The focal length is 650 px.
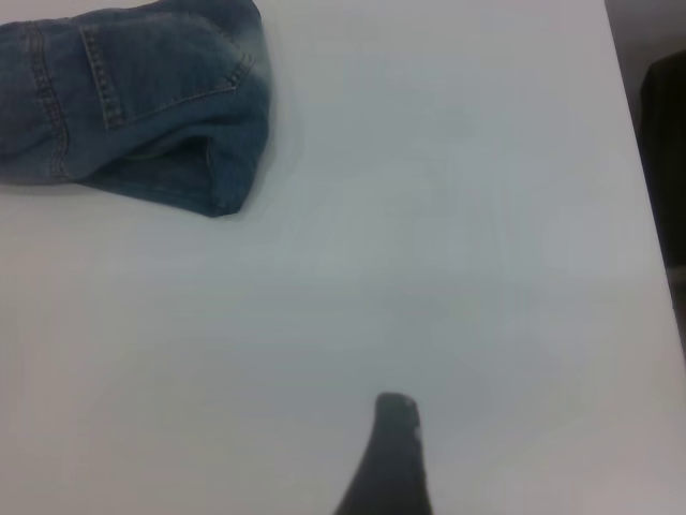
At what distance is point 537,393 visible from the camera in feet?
1.455

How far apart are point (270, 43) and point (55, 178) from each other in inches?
9.53

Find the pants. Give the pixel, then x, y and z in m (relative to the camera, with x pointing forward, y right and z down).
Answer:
[139, 97], at (0.522, -0.157, -0.132)

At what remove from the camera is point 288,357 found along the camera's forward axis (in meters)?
0.466

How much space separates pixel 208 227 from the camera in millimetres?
527

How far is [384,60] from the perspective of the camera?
0.620 metres

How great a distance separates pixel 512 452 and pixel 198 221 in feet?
0.965

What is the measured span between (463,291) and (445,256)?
3.2 cm

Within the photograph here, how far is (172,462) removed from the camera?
1.410 feet

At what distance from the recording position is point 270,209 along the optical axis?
53.4 centimetres

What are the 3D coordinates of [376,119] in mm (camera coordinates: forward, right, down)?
(581, 35, -128)

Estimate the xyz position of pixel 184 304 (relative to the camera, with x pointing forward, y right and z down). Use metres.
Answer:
(0.492, -0.115, 0.031)

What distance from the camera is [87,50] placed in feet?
1.708

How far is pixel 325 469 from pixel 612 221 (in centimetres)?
29.3

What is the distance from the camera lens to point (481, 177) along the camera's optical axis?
1.781ft
